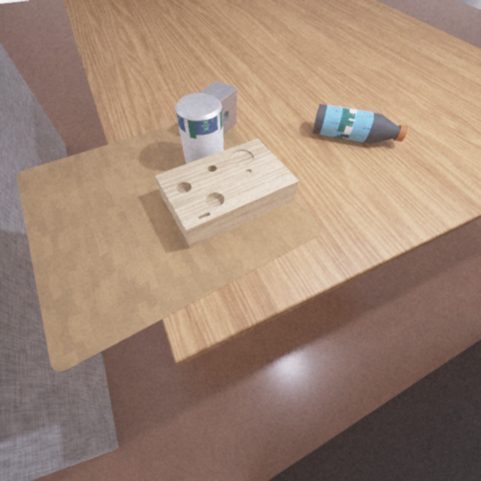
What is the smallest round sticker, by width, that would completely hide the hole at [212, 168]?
16 millimetres

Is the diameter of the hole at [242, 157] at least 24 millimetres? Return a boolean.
true

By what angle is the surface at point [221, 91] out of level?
0 degrees

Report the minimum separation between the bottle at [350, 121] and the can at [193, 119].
194 millimetres

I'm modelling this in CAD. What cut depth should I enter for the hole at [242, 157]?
4 millimetres

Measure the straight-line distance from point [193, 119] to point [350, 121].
311 millimetres

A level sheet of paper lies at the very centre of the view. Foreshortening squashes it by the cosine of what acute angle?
33 degrees

